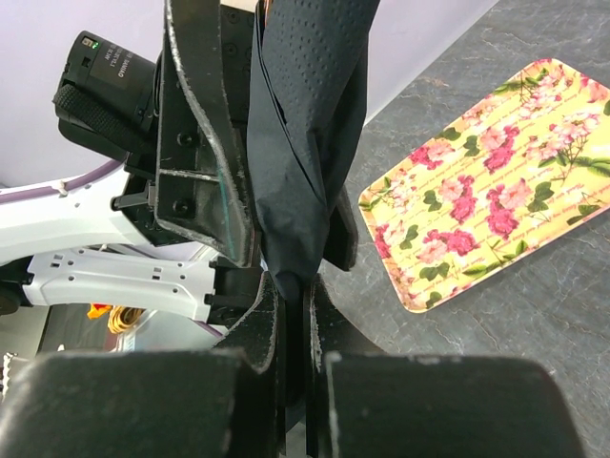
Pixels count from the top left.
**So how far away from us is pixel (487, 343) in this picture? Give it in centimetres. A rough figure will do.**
36 cm

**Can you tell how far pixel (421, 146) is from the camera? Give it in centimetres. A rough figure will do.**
52 cm

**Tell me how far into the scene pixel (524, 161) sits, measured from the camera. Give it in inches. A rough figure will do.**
16 in

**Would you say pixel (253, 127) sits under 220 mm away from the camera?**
yes

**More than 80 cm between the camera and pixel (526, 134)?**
no

